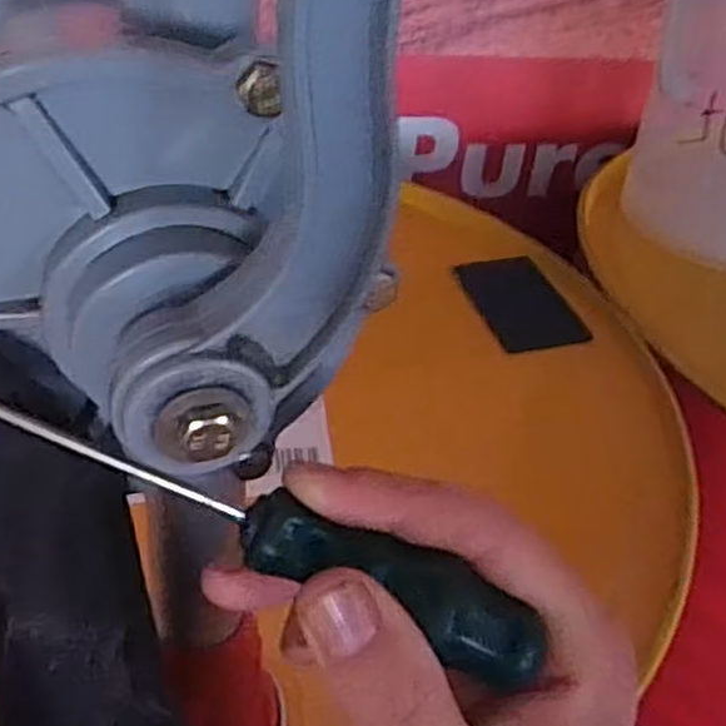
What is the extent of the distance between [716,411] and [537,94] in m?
0.412

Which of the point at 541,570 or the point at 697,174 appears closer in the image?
the point at 541,570

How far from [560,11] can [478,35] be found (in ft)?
0.271

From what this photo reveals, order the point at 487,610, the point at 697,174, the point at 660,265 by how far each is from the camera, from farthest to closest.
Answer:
the point at 660,265 → the point at 697,174 → the point at 487,610

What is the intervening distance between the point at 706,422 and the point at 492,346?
0.153 meters

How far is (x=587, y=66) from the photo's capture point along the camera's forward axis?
79.7 cm

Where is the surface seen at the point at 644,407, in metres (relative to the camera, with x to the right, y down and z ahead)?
(0.174, 0.026, 0.530)

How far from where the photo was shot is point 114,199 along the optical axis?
0.170 m

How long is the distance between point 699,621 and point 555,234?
42.1cm

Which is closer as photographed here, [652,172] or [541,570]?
[541,570]

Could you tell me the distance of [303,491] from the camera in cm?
18.1

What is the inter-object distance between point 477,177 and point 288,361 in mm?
731

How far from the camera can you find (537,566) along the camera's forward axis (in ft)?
0.632

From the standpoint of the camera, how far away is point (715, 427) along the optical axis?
0.528 metres

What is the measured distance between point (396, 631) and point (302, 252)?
0.250 ft

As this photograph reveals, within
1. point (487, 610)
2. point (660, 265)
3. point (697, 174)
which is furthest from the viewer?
point (660, 265)

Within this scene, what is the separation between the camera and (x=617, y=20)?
2.558 ft

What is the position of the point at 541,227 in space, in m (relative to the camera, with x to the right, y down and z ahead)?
(0.191, -0.147, 0.898)

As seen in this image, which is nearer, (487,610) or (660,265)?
(487,610)

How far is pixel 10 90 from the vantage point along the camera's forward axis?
150mm

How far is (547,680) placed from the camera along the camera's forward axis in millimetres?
189

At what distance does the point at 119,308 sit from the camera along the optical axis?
165mm

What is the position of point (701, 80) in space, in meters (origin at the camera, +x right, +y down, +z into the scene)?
(0.247, -0.206, 0.602)
